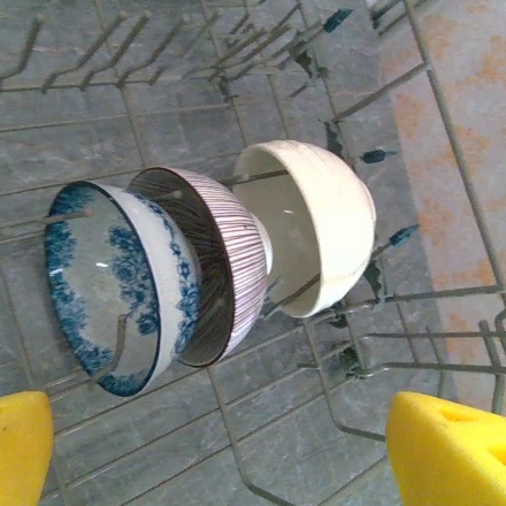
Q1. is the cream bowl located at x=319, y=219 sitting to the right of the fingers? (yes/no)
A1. yes

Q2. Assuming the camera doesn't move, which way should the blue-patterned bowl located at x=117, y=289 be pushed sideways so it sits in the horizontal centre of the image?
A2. right

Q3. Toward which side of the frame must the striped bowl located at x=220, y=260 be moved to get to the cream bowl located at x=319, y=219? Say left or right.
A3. right

